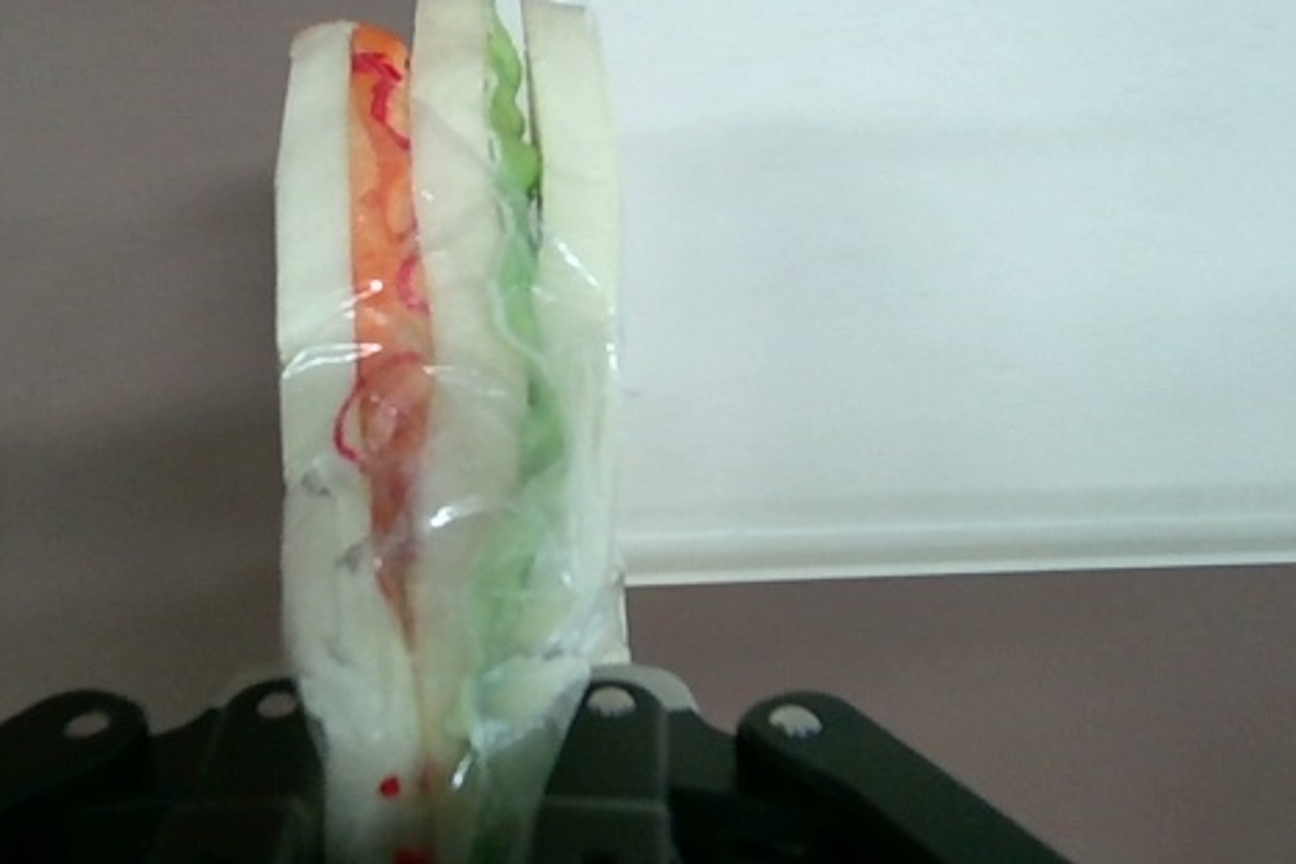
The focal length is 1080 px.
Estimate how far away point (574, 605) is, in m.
0.124
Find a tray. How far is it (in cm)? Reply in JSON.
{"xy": [992, 70], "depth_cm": 29.0}
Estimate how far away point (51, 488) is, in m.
0.285
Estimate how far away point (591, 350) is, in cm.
14.0
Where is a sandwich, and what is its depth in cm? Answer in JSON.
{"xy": [450, 427], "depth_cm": 12.7}
